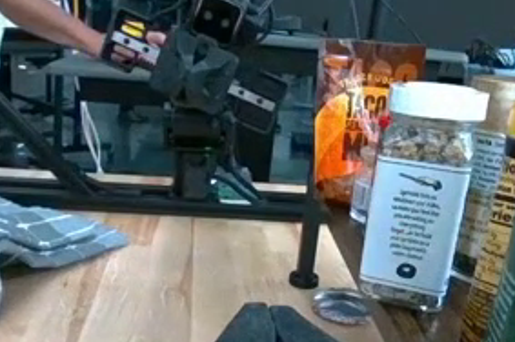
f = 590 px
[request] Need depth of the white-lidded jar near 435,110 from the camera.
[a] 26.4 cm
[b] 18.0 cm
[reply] [a]
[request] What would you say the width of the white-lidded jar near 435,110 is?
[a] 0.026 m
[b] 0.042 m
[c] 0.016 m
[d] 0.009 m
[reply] [b]
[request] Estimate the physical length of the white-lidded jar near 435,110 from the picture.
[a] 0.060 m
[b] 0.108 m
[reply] [b]
